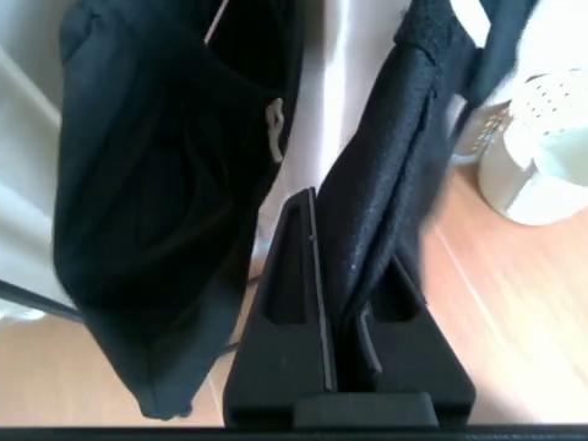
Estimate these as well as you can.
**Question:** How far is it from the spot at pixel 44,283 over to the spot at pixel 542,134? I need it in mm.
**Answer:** About 1498 millimeters, straight-line.

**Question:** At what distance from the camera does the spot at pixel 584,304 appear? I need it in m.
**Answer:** The depth is 1.158 meters.

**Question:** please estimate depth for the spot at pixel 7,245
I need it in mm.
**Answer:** Roughly 826 millimeters.

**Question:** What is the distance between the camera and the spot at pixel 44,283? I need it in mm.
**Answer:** I'd estimate 1032 millimeters.

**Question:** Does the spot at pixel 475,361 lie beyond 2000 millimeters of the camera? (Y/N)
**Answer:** N

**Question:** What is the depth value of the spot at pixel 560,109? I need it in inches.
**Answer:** About 44.3 inches from the camera.

